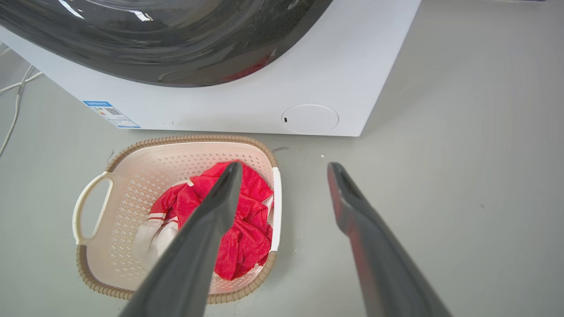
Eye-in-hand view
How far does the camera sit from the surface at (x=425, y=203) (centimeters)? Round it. 43 centimeters
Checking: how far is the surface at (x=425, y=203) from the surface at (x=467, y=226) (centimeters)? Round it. 8 centimeters
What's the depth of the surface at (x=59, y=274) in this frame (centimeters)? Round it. 46 centimeters
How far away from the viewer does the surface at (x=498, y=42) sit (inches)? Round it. 23 inches
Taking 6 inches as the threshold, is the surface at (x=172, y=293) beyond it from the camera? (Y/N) N
